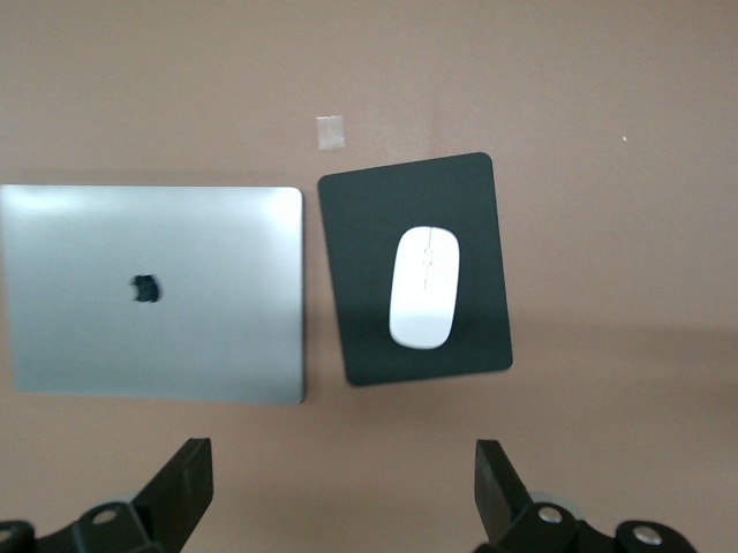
### Would the white mouse at <427, 262> make it through a 5 in-wide passage? True or false?
true

### How far from the camera would you say the white mouse at <427, 262> is, in inches? Roughly is fine.
17 in

### How long is the white mouse at <427, 262> please, in inches? Roughly is fine.
5 in

